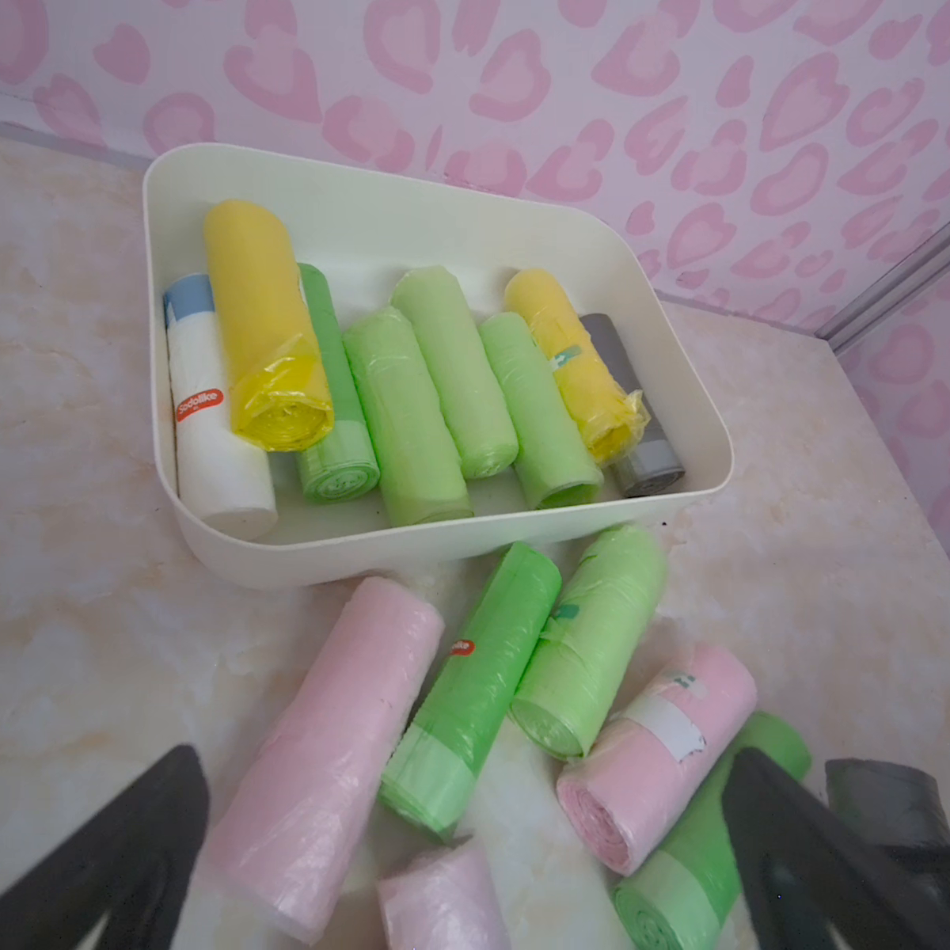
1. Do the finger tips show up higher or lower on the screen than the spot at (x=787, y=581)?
Lower.
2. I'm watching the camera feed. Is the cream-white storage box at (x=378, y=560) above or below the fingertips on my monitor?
Above.
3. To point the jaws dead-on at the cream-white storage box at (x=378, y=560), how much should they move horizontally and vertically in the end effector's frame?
Left by 45mm / down by 76mm.
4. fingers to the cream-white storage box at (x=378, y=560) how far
Approx. 188mm.
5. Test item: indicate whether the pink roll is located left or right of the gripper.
Left.
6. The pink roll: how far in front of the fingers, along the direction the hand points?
Approx. 87mm.
